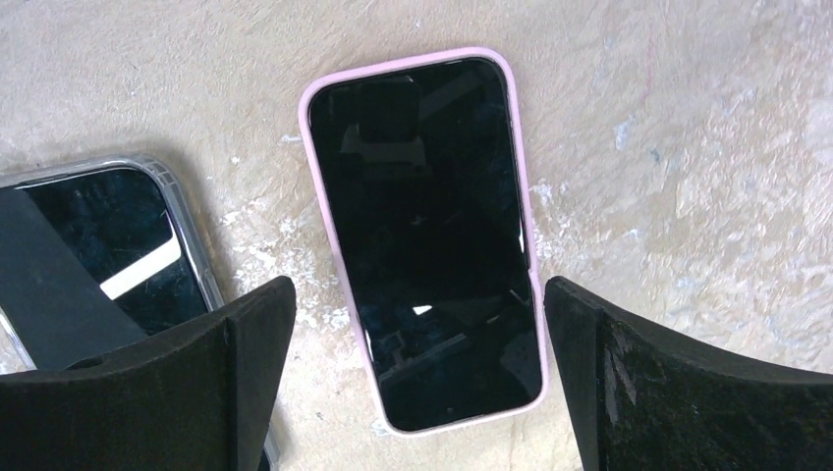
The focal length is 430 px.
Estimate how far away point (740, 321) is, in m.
0.200
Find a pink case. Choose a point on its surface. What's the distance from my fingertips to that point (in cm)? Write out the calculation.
Where the fingertips would meet: at (419, 286), depth ≈ 15.0 cm
Pink case: at (428, 235), depth ≈ 16.3 cm
Ahead = object depth − fingertip depth = 16.3 − 15.0 = 1.3 cm
Right of the fingertips ≈ 0.3 cm
Down from the fingertips ≈ -1.8 cm
Total distance = √(ahead² + right² + down²) = √(1.3² + 0.3² + (-1.8)²) = 2.2 cm
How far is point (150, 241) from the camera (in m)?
0.150
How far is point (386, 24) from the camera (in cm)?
14.7
